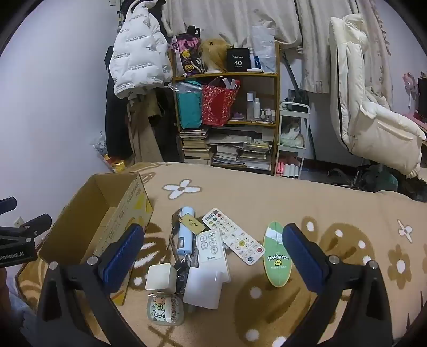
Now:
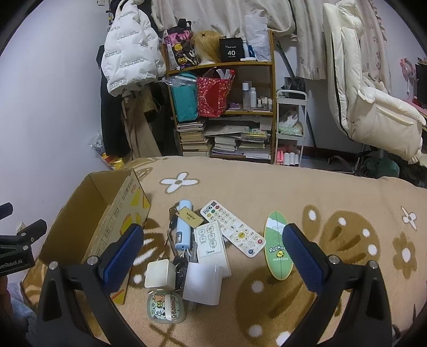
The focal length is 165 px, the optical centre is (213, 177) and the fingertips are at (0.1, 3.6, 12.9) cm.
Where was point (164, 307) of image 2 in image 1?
[165, 309]
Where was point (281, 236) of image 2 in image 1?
[279, 245]
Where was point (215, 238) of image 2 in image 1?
[216, 245]
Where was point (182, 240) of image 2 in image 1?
[184, 245]
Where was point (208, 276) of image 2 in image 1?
[208, 281]
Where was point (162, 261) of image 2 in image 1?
[163, 265]
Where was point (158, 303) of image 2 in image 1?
[159, 305]
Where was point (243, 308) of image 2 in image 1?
[241, 313]
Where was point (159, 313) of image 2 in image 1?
[159, 315]
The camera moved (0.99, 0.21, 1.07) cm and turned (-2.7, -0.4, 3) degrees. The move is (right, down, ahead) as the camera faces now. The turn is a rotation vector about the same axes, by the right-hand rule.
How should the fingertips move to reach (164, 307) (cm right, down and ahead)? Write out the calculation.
Match in image 1: (165, 309)
Lens distortion: too large to triangulate
Estimated depth ≈ 17.1 cm
Right of the camera ≈ -6.9 cm
Down from the camera ≈ 18.5 cm
From the fingertips = (right, down, depth) - fingertips = (-6.9, 18.5, 17.1) - (0.1, 3.6, 12.9) = (-7.0, 14.9, 4.2) cm
Between the fingers? no
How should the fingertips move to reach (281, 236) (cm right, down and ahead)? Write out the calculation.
Match in image 1: (279, 245)
Lens distortion: too large to triangulate
Estimated depth ≈ 26.6 cm
Right of the camera ≈ 12.2 cm
Down from the camera ≈ 10.8 cm
From the fingertips = (right, down, depth) - fingertips = (12.2, 10.8, 26.6) - (0.1, 3.6, 12.9) = (12.1, 7.2, 13.7) cm
Between the fingers? no
